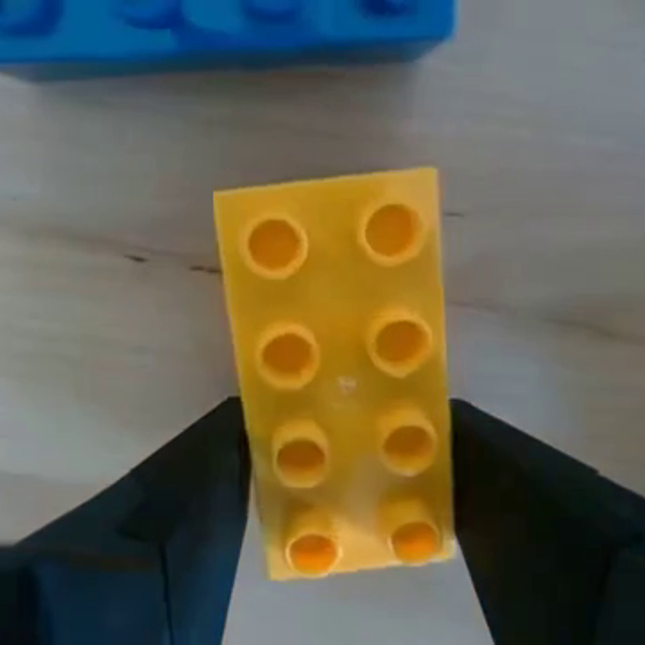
Prompt: How long does the yellow block seen at (343, 359) measure from end to end (centimetres)? Return JSON.
Response: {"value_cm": 6.0}

Prompt: Let's figure out how wide the yellow block seen at (343, 359) is. Report lengths in centimetres. Return JSON.
Response: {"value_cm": 3.1}

Prompt: Say the depth of the blue block seen at (205, 27). Report lengths in centimetres. Return JSON.
Response: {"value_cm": 7.4}

